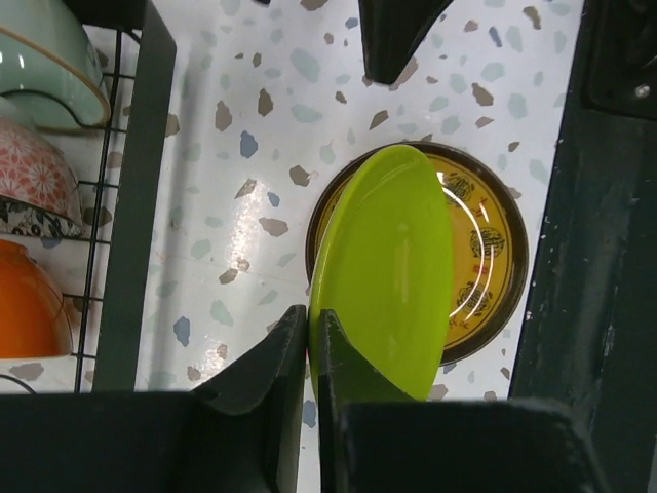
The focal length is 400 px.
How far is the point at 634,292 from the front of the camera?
289 millimetres

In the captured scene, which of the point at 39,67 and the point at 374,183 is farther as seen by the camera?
the point at 39,67

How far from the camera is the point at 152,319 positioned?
0.888 ft

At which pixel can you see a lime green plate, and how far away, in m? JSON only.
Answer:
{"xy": [385, 266], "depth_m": 0.196}

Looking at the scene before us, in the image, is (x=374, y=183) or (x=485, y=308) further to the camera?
(x=485, y=308)

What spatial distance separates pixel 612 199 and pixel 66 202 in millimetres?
354

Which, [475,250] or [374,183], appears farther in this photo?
[475,250]

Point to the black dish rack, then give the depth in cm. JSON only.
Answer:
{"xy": [144, 205], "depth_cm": 23.6}

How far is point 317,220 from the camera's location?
276mm

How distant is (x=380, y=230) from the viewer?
19.3 centimetres

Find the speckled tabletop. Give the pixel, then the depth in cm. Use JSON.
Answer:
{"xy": [277, 123], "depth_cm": 28.1}

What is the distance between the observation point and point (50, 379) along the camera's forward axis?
26.4 cm

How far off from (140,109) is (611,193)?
1.054 ft

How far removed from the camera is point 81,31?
0.690 feet

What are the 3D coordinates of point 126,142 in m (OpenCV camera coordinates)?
(-0.107, -0.055, 0.204)

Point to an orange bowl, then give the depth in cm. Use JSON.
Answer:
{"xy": [25, 307], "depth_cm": 19.2}

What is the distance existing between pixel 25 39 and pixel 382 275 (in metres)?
0.188

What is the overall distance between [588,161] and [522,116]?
2.36 inches

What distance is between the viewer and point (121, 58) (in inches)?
10.85

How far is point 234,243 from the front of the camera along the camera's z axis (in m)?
0.276

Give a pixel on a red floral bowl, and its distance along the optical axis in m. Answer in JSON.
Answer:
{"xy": [31, 175], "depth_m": 0.184}

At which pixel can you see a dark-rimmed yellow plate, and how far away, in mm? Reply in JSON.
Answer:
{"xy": [486, 247], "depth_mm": 282}

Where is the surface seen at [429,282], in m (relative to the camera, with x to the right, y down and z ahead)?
(0.054, 0.019, 0.230)
